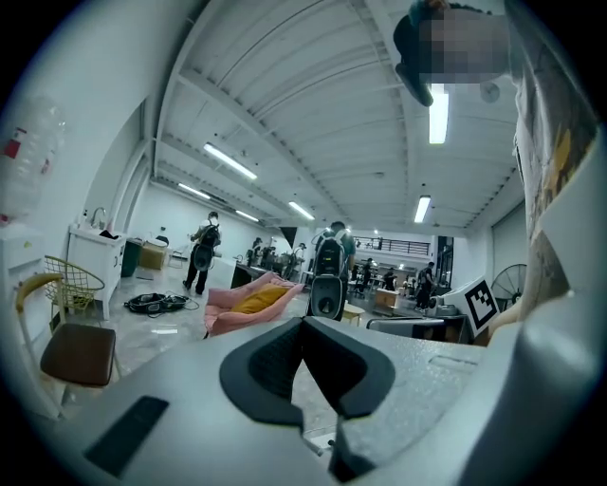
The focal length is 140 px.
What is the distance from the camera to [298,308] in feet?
10.569

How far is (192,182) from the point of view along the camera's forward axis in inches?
149.07

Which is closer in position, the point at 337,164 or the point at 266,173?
the point at 337,164

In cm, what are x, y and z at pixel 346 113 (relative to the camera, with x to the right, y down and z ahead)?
(59.0, -167.3, 143.5)

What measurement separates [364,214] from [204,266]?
430.2 centimetres

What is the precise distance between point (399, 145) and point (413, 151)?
279 millimetres

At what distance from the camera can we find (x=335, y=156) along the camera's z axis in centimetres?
228.0

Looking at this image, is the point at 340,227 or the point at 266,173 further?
the point at 266,173

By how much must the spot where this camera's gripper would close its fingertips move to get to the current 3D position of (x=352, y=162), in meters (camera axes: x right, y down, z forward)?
(0.925, -1.520, 2.219)

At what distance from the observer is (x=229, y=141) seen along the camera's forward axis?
2291 millimetres

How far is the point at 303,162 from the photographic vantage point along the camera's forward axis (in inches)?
104.08

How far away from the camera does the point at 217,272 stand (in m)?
3.851

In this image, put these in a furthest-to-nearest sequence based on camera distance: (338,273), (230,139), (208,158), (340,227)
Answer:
(208,158) > (230,139) > (340,227) > (338,273)

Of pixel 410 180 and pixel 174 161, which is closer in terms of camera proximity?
pixel 410 180

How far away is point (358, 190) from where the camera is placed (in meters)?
3.083

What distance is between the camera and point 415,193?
90.86 inches

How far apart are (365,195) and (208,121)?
3.548 meters

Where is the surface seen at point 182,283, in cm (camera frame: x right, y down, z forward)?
(-244.7, 81.4, 248.1)

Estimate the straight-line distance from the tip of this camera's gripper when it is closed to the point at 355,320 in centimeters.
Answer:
291.4

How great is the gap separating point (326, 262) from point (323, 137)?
1.892m

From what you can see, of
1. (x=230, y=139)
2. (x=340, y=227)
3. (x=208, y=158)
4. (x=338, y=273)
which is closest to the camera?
(x=338, y=273)

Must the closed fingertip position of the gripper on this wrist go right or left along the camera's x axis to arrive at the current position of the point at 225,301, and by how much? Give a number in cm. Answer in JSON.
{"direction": "left", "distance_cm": 71.7}

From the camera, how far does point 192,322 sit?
4.606 feet

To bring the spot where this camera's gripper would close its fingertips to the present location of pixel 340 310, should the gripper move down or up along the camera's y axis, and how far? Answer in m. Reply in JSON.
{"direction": "down", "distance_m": 0.643}

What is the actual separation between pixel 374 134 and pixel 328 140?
2.297 feet

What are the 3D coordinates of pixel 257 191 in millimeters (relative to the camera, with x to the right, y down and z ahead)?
(-1261, -1562, 4039)

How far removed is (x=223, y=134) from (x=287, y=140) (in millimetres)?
1225
